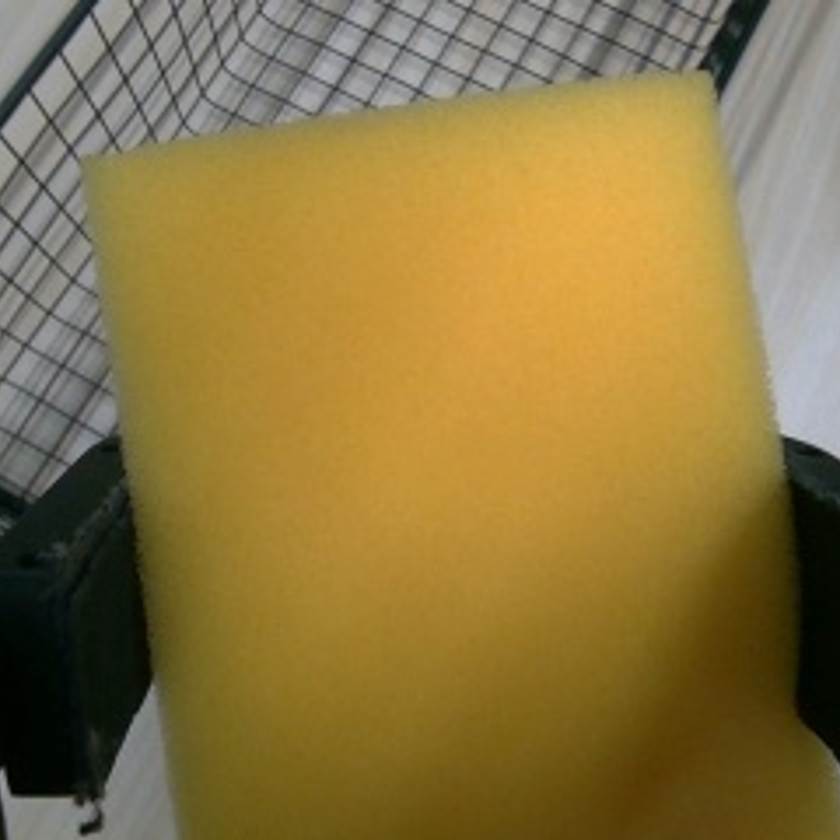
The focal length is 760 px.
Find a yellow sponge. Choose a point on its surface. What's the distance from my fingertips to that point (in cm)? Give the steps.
Where the fingertips would meet: pixel (446, 470), depth: about 11.4 cm
Yellow sponge: pixel (449, 442), depth: about 7.4 cm
Forward = object depth - fingertip depth = 7.4 - 11.4 = -4.0 cm
Right of the fingertips: about -0.3 cm
Down from the fingertips: about -0.5 cm
Total distance = sqrt(forward^2 + right^2 + down^2) = sqrt((-4.0)^2 + (-0.3)^2 + (-0.5)^2) = 4.0 cm
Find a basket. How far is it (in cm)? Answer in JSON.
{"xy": [204, 82], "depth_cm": 26.4}
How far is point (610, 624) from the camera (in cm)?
7.6
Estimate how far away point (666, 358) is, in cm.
7.6
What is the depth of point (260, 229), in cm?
7.3
